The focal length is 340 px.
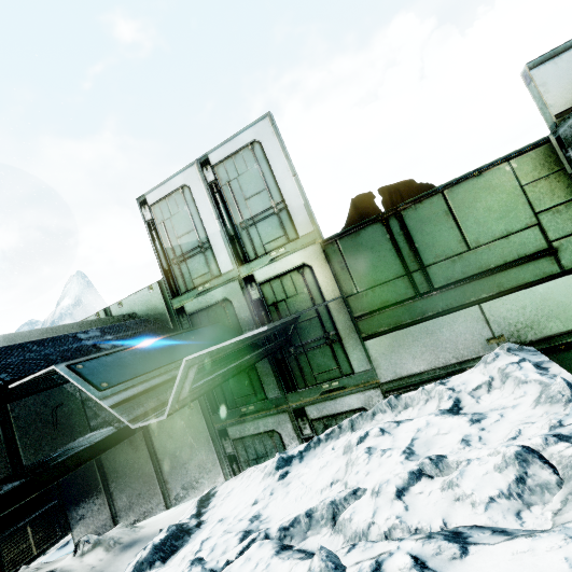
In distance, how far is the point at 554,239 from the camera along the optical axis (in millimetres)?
4919

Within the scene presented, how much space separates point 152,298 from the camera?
761cm

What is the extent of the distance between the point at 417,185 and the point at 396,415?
145 inches

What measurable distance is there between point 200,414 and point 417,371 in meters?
4.44

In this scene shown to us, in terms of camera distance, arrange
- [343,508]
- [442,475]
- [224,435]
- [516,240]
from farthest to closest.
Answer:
[224,435], [516,240], [343,508], [442,475]

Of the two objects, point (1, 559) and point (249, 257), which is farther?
point (1, 559)

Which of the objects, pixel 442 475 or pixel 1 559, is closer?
pixel 442 475

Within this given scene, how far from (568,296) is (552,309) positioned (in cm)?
25

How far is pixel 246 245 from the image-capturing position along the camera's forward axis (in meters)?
6.75

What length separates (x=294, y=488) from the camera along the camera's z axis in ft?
16.2

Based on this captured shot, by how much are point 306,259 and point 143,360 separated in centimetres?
322

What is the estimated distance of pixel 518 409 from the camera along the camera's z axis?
366 centimetres

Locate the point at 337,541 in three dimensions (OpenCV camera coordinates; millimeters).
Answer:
(464, 2342, 3292)

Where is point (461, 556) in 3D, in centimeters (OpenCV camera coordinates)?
(106, 164, 222)

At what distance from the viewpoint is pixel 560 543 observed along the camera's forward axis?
77.1 inches

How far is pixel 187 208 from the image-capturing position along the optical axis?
7183mm

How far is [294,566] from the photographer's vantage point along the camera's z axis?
295cm

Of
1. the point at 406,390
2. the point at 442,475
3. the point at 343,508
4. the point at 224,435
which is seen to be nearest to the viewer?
the point at 442,475

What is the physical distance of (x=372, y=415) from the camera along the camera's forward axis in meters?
5.69

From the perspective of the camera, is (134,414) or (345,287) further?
(345,287)

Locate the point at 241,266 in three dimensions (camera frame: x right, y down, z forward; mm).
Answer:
(-891, -394, 6780)

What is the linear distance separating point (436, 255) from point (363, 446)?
117 inches

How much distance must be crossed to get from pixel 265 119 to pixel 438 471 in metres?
6.06
